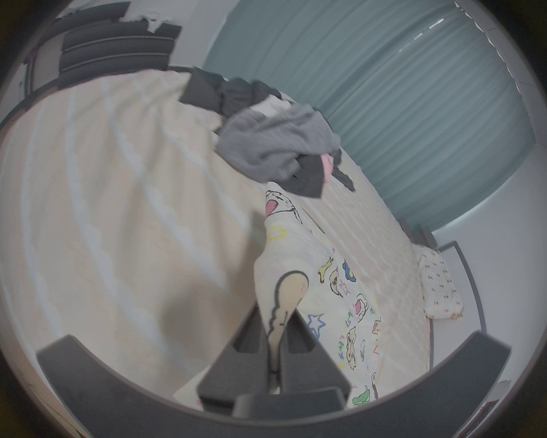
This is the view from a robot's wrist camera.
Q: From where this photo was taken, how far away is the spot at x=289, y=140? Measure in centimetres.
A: ~24 cm.
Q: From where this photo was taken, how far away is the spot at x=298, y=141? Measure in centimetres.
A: ~26 cm.
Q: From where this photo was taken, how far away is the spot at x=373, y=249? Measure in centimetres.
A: ~39 cm.
